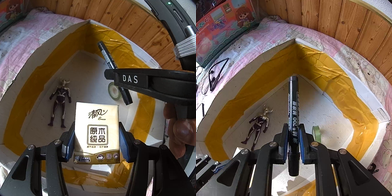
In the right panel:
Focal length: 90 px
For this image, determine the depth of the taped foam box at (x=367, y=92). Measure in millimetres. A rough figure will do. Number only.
104

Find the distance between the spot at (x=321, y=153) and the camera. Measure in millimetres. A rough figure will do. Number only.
63

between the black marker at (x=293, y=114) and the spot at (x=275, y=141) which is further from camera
black marker at (x=293, y=114)

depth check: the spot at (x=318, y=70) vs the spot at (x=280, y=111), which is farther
spot at (x=280, y=111)

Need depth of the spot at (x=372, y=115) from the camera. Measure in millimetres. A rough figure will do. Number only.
115

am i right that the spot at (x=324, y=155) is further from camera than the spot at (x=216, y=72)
No.

